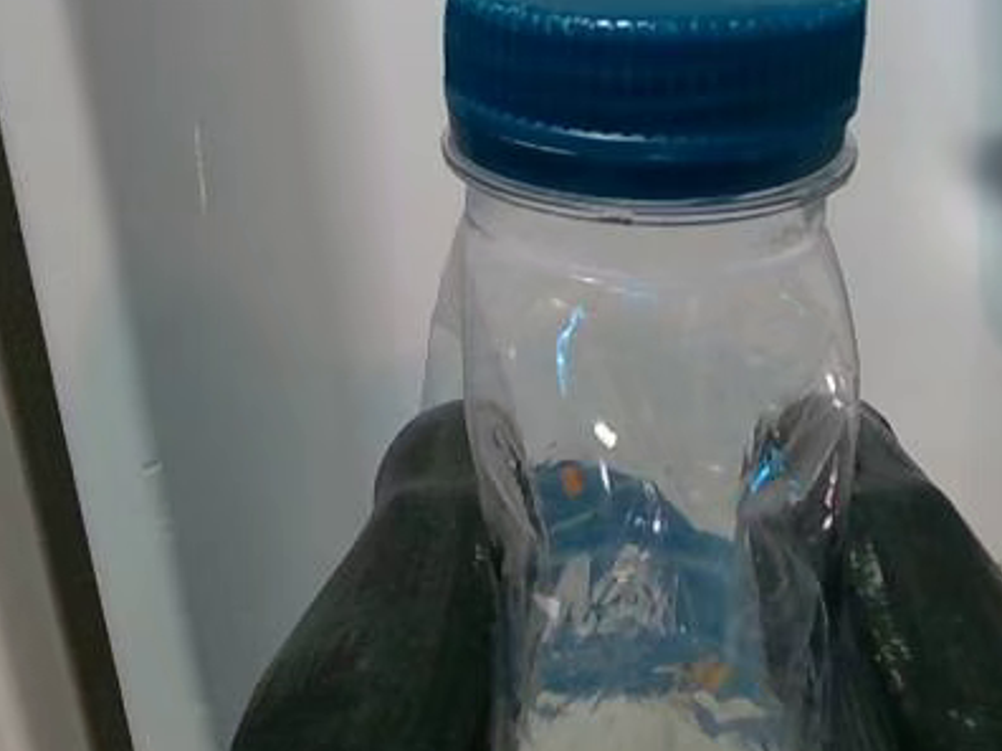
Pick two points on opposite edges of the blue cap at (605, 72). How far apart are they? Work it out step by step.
Physical span ≈ 2.7 cm
Edges: (446, 72), (859, 72)
Span in pixels = 859 − 446 = 413 px
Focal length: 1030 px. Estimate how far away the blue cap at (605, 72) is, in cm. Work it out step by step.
Depth = focal length × physical span / span in pixels = 1030 × 2.7 / 413 = 6.7 cm
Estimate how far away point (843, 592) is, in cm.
7.1
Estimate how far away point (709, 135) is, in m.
0.064
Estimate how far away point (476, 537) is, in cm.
7.3
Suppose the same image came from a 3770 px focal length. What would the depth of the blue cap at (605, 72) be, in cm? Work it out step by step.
Depth = focal length × physical span / span in pixels = 3770 × 2.7 / 413 = 24.6 cm
